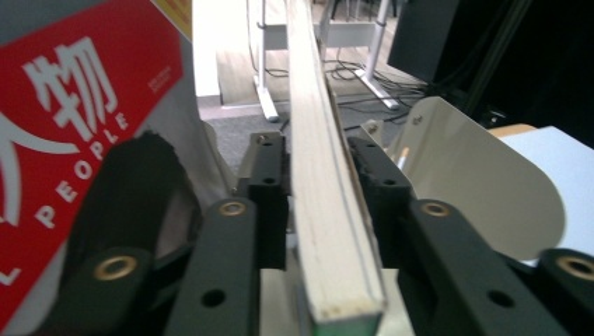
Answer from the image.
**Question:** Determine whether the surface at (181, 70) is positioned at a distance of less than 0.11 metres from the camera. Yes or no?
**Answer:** no

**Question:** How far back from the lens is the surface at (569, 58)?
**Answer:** 1.2 metres

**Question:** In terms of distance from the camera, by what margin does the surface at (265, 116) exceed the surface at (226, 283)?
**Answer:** 1.7 metres

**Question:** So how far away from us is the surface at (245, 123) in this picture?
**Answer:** 1.7 metres

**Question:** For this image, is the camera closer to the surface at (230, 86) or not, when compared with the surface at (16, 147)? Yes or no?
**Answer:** no

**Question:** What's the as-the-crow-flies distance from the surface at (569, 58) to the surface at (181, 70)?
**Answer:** 1.6 metres

